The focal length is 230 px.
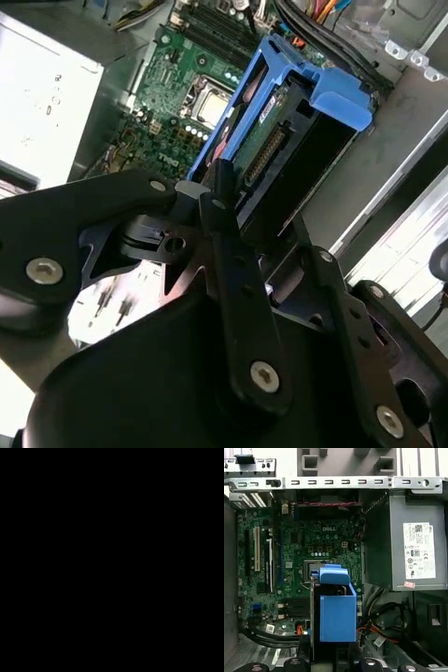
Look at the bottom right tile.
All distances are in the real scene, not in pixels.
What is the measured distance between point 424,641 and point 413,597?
8.6 cm

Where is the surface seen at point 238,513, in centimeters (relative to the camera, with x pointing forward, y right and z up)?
(42.5, -19.2, 9.2)

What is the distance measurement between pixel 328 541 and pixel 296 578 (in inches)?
3.81

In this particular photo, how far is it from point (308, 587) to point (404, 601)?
0.199 meters

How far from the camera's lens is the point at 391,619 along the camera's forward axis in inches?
18.45

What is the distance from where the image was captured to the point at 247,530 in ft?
1.369

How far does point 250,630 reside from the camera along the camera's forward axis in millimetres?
380

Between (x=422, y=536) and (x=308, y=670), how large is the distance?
0.271 metres

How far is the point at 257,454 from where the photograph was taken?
0.449 metres

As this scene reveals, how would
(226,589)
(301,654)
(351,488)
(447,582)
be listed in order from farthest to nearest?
(226,589) → (447,582) → (351,488) → (301,654)

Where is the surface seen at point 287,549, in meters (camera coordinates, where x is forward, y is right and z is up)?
(0.435, -0.096, 0.020)

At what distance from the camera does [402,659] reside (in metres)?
0.373

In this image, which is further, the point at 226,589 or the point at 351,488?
the point at 226,589

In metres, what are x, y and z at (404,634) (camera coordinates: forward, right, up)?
(0.455, 0.134, -0.147)

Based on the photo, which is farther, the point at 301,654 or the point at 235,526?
the point at 235,526

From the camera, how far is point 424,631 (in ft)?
1.397

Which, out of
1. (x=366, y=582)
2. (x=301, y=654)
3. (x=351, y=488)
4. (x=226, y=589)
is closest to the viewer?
(x=301, y=654)

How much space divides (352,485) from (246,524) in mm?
239

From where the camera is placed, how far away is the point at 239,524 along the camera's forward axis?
16.72 inches

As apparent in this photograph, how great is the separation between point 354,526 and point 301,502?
0.170 meters

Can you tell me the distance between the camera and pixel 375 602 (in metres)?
0.461

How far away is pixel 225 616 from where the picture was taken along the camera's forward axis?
339 mm

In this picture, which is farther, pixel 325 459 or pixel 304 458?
pixel 325 459
